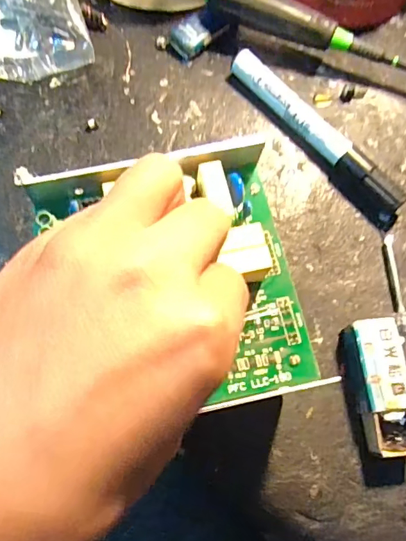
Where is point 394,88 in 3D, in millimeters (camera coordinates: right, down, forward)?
(127, -121, 323)

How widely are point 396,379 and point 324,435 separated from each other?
4.7cm

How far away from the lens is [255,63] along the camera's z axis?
304mm

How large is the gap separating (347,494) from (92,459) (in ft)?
0.609

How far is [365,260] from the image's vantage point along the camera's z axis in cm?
28.0

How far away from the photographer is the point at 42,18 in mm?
309

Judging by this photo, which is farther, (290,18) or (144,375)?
(290,18)

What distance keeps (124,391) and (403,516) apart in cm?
20.2

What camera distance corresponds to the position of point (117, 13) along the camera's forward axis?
1.084 ft

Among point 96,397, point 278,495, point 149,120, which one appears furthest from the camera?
point 149,120

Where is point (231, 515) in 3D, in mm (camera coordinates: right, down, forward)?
(22, 192, 355)

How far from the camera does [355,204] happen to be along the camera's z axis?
29.2 cm

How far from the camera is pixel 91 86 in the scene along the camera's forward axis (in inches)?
12.20

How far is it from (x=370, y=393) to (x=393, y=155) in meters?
0.155

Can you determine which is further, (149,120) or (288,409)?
(149,120)

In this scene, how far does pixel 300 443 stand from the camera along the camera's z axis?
0.802ft

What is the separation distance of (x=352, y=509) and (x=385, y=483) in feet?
0.072

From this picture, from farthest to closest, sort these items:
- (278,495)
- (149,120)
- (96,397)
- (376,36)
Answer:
(376,36), (149,120), (278,495), (96,397)

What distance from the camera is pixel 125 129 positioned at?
0.982ft

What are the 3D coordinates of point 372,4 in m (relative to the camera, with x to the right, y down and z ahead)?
(0.112, -0.177, 0.323)

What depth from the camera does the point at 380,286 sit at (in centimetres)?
27.4

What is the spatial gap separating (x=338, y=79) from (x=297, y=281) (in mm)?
145

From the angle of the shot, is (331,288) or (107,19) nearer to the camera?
(331,288)
